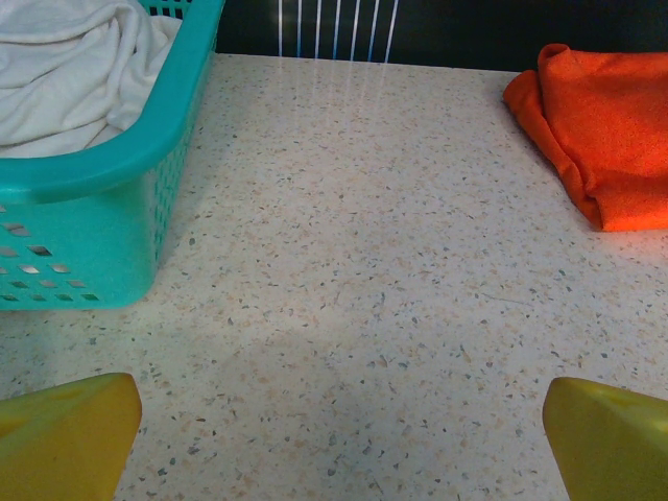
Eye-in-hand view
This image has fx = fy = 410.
Question: What's the front-to-back distance from the spot at pixel 375,307 to the spot at pixel 76,112, relative to the camera?
(A) 7.4 centimetres
(B) 1.8 centimetres
(C) 3.7 centimetres
Answer: (C) 3.7 centimetres

Question: which is deeper the spot at pixel 342,187 or the spot at pixel 271,365
(A) the spot at pixel 271,365
(B) the spot at pixel 342,187
Answer: (B) the spot at pixel 342,187

Question: Work out which of the spot at pixel 295,71 and the spot at pixel 364,419 is closer to the camera.
(A) the spot at pixel 295,71
(B) the spot at pixel 364,419
Answer: (B) the spot at pixel 364,419

Question: How far into the scene is the spot at pixel 403,189, counting from the camera?
(A) 27.2 centimetres
(B) 83.9 centimetres
(C) 47.8 centimetres
(D) 147.3 centimetres
Answer: (A) 27.2 centimetres

